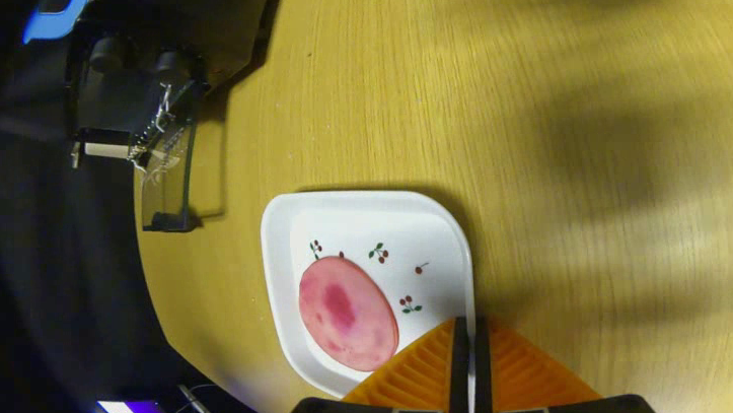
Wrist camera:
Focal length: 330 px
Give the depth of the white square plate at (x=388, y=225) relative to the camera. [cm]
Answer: Approximately 17.6 centimeters.
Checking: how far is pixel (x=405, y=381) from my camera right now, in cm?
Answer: Approximately 9.7 centimeters.
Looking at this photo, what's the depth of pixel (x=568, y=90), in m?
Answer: Approximately 0.116 meters.
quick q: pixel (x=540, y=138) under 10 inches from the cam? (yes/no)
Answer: Yes.
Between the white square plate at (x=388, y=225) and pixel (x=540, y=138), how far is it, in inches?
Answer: Approximately 3.6 inches.
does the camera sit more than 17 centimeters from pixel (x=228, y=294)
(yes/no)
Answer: Yes.
